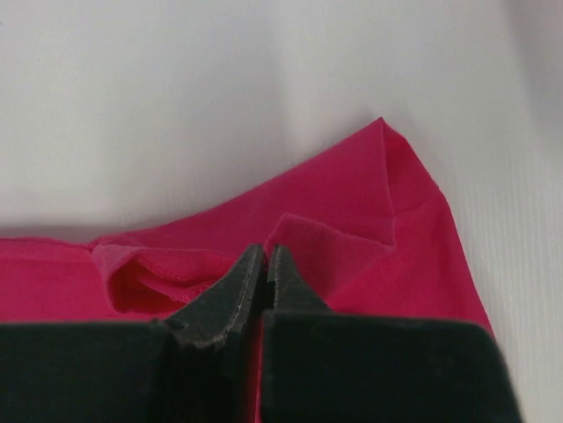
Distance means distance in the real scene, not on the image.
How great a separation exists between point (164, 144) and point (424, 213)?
16.2 centimetres

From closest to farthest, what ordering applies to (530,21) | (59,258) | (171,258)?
(171,258)
(530,21)
(59,258)

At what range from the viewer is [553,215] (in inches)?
8.78

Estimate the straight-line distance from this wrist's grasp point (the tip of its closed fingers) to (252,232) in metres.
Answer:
0.07

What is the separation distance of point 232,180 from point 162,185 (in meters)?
0.04

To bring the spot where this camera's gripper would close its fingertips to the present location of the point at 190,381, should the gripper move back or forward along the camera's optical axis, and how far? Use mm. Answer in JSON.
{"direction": "back", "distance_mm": 99}

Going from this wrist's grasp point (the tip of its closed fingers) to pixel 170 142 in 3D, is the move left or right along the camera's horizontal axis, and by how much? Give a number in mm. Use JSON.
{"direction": "left", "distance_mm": 62}

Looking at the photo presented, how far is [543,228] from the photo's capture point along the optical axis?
22.4 centimetres

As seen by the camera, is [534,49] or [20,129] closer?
[534,49]

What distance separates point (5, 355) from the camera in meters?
0.03

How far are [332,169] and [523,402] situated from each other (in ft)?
0.62

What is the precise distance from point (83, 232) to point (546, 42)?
30.4cm

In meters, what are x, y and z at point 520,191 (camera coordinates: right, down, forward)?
(0.141, -0.012, 0.223)

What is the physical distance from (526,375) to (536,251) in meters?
0.08

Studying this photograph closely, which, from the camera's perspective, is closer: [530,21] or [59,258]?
[530,21]

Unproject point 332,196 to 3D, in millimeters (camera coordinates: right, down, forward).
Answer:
(29, -8, 216)

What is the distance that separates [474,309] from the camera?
22.1 centimetres

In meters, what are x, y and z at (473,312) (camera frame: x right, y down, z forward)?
(0.113, 0.059, 0.221)

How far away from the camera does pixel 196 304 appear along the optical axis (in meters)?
0.09

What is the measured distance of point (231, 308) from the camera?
8.4 centimetres

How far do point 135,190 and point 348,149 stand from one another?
13.6 centimetres

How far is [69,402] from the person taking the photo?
0.101 feet

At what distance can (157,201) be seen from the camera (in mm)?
240

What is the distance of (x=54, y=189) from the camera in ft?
0.80

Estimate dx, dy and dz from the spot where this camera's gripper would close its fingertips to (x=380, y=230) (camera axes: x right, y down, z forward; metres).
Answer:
(0.061, -0.007, 0.057)

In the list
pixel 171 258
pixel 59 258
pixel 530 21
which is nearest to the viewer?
pixel 171 258
